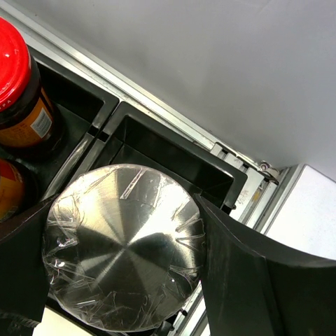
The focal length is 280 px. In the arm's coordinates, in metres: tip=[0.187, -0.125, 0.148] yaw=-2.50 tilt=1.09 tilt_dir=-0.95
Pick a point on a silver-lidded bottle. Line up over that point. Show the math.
Silver-lidded bottle: at (126, 245)
Where the gripper would land: (128, 202)
Gap right in the picture ~ -0.001 m
Gap up in the picture ~ -0.020 m
Picture right, in the arm's axes = (cos(yaw), sin(yaw)) = (cos(-2.50), sin(-2.50)) = (-0.801, -0.598)
Picture up, in the arm's axes = (-sin(yaw), cos(yaw)) = (0.598, -0.801)
Move = gap right * picture right + gap up * picture up = -0.001 * (-0.801, -0.598) + (-0.020) * (0.598, -0.801) = (-0.011, 0.017) m
New position = tip + move = (0.187, -0.125) + (-0.011, 0.017) = (0.176, -0.108) m
Length of the move = sqrt((-0.011)**2 + 0.017**2) = 0.02025 m
Lined up before the move (within 0.02 m)? 0.02025 >= 0.02, so no
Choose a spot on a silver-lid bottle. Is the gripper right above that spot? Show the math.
Silver-lid bottle: at (126, 280)
Where the gripper would land: (128, 202)
Gap right in the picture ~ -0.001 m
Gap up in the picture ~ -0.034 m
Picture right, in the arm's axes = (cos(yaw), sin(yaw)) = (cos(-2.50), sin(-2.50)) = (-0.801, -0.598)
Picture up, in the arm's axes = (-sin(yaw), cos(yaw)) = (0.598, -0.801)
Move = gap right * picture right + gap up * picture up = -0.001 * (-0.801, -0.598) + (-0.034) * (0.598, -0.801) = (-0.020, 0.028) m
New position = tip + move = (0.187, -0.125) + (-0.020, 0.028) = (0.167, -0.097) m
Length of the move = sqrt((-0.020)**2 + 0.028**2) = 0.034 m
Lined up (within 0.02 m)? 0.034 >= 0.02, so no
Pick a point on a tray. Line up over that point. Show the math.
Tray: at (161, 150)
Where the gripper would land: (128, 202)
Gap right in the picture ~ 0.030 m
Gap up in the picture ~ 0.056 m
Picture right, in the arm's axes = (cos(yaw), sin(yaw)) = (cos(-2.50), sin(-2.50)) = (-0.801, -0.598)
Picture up, in the arm's axes = (-sin(yaw), cos(yaw)) = (0.598, -0.801)
Move = gap right * picture right + gap up * picture up = 0.030 * (-0.801, -0.598) + 0.056 * (0.598, -0.801) = (0.009, -0.063) m
New position = tip + move = (0.187, -0.125) + (0.009, -0.063) = (0.196, -0.188) m
Length of the move = sqrt(0.009**2 + (-0.063)**2) = 0.064 m
Lined up before the move (within 0.02 m)? 0.064 >= 0.02, so no
